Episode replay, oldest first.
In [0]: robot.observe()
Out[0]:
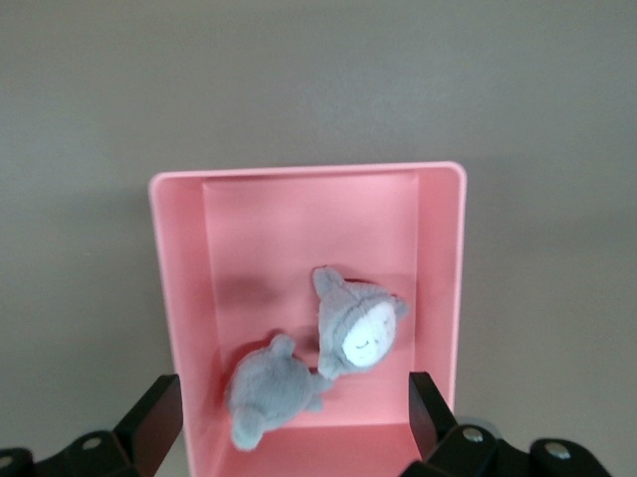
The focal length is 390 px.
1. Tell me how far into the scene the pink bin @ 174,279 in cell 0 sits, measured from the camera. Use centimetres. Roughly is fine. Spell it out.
thirty-three centimetres
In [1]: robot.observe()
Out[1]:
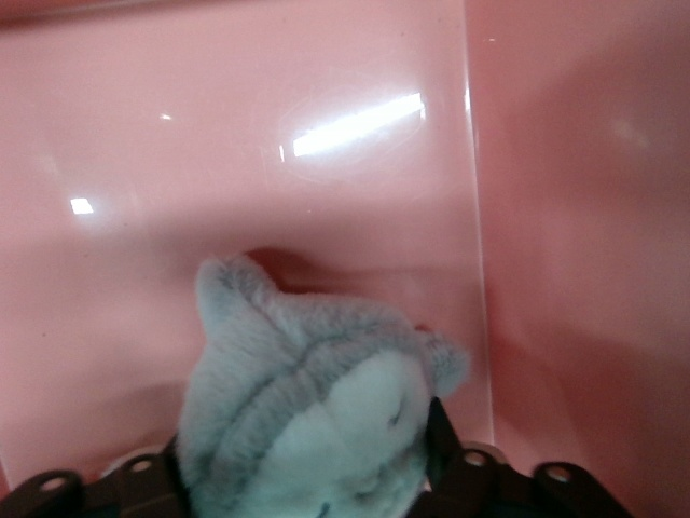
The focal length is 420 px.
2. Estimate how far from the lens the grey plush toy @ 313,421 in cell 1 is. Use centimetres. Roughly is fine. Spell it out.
eleven centimetres
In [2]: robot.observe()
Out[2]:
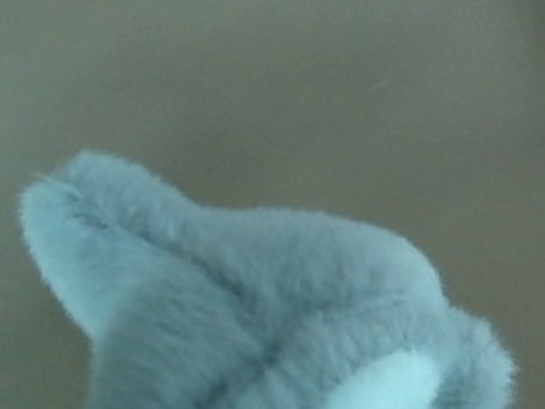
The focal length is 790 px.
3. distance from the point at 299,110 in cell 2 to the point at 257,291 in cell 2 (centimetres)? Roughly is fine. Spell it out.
twenty-four centimetres
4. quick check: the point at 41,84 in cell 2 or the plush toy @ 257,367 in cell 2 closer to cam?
the plush toy @ 257,367 in cell 2
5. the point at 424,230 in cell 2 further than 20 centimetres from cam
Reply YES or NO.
YES
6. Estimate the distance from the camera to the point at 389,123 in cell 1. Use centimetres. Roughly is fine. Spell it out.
fifteen centimetres
